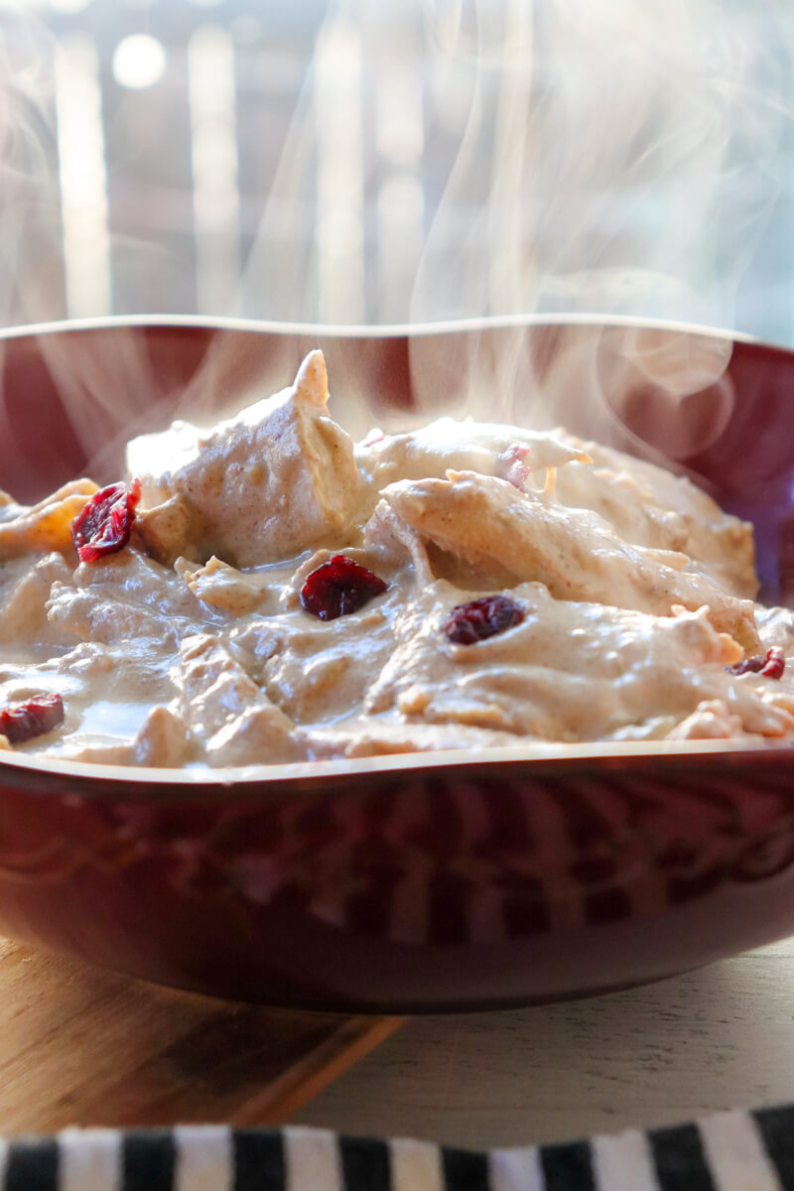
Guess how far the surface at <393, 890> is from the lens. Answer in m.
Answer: Roughly 0.247 m
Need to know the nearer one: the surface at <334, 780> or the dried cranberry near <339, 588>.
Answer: The surface at <334, 780>
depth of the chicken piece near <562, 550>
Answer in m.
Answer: Roughly 0.320 m
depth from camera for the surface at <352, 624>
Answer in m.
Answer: Roughly 0.311 m
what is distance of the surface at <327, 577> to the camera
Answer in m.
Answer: Roughly 0.319 m
